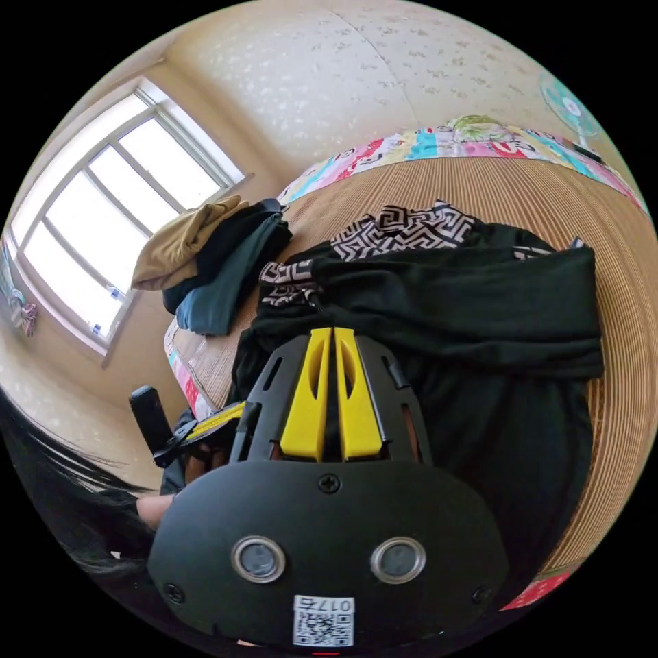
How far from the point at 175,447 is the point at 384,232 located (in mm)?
527

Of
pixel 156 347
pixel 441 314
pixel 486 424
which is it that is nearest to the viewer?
pixel 486 424

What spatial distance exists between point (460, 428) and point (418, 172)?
2.348 feet

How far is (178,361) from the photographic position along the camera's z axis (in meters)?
0.61

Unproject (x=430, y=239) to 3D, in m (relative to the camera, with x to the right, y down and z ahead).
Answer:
(0.173, -0.164, 0.279)

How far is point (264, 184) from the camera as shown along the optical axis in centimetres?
164.8

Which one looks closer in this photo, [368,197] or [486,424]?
[486,424]

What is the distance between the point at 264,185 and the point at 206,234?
73.52 inches

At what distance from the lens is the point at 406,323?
0.20 metres

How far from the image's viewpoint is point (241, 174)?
4.750ft

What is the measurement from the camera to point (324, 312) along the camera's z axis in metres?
0.27

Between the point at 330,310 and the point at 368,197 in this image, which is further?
the point at 368,197

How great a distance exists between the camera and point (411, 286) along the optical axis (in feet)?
0.71

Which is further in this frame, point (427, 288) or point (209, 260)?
point (209, 260)

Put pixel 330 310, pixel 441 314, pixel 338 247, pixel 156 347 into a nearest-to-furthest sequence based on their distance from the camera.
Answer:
pixel 441 314 → pixel 330 310 → pixel 338 247 → pixel 156 347

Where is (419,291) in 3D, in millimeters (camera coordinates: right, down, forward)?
(108, -53, 211)

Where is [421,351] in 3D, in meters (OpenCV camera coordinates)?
(0.097, 0.016, 0.188)

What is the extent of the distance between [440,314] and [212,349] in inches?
20.75

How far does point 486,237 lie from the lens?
0.22 m

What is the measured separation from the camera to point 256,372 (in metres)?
0.29

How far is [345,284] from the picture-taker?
10.32 inches

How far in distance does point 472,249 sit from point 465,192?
269 mm

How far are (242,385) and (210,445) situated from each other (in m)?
0.11
